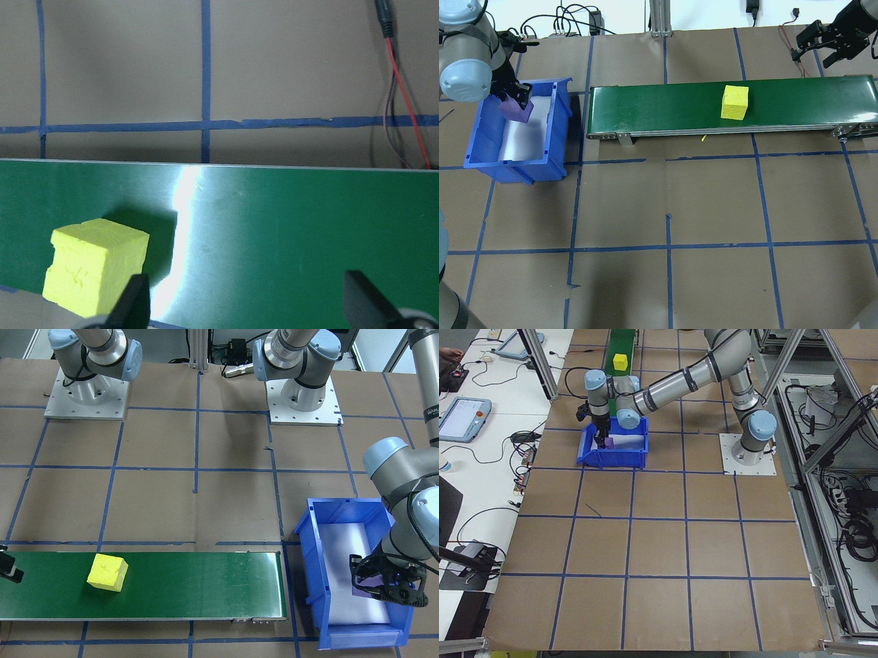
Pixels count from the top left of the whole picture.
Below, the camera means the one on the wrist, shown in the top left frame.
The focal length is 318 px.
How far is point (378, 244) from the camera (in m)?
0.232
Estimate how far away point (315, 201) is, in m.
0.247
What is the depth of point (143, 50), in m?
0.379
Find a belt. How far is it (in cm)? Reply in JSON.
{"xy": [289, 226], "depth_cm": 25.4}
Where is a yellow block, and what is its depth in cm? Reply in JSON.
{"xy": [94, 265], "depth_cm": 24.5}
